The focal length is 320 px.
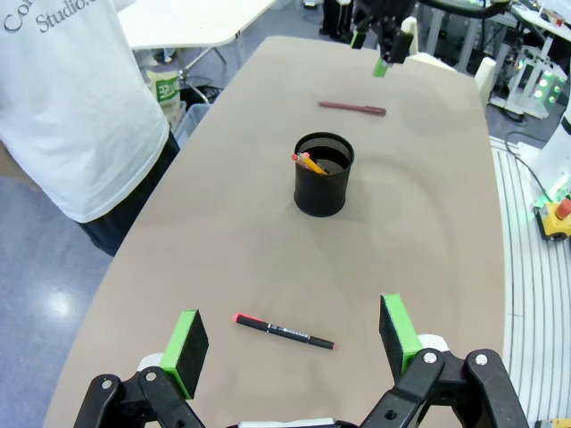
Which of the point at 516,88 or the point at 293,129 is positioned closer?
the point at 293,129

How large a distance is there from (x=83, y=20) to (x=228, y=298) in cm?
49.4

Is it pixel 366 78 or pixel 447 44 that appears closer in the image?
pixel 366 78

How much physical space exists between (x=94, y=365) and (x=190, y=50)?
299.7 cm

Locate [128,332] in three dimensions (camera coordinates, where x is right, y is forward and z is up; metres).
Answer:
(-0.223, 0.402, -0.158)

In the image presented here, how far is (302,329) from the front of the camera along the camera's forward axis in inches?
15.93

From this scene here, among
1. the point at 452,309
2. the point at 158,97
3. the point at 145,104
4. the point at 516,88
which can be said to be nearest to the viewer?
the point at 452,309

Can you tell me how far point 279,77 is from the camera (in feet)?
2.327

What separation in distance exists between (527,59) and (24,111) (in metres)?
2.871

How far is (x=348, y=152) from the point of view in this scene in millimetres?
448

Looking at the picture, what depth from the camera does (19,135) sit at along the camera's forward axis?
0.385 metres

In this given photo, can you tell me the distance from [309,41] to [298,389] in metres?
0.842

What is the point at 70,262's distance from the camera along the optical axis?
1523mm

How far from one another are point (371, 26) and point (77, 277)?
1.741 metres

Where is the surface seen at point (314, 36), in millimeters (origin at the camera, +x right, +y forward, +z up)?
(260, 2694, 1728)

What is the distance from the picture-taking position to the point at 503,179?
2.322ft

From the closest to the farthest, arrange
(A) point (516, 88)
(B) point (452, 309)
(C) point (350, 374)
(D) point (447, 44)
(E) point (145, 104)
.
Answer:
(C) point (350, 374) → (B) point (452, 309) → (E) point (145, 104) → (A) point (516, 88) → (D) point (447, 44)

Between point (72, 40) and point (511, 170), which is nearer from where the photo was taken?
point (72, 40)

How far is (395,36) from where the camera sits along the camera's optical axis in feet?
1.420

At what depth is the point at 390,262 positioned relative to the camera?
452 mm

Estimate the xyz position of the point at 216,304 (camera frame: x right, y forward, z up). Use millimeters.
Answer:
(-96, 425, -115)

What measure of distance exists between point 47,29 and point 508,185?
1.012m

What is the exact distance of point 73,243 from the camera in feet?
5.204
